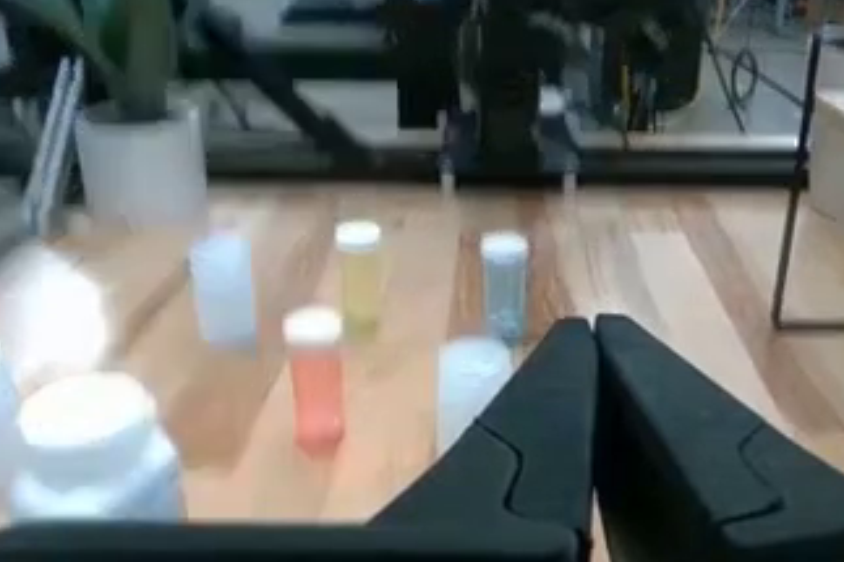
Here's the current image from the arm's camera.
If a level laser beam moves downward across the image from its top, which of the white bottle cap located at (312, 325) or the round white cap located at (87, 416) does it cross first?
The white bottle cap.
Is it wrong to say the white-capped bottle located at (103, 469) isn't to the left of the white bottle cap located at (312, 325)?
Yes.
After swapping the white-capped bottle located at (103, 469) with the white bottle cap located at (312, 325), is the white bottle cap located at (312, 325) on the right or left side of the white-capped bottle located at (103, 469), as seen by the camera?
Left.
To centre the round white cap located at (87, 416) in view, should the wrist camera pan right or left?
Left.
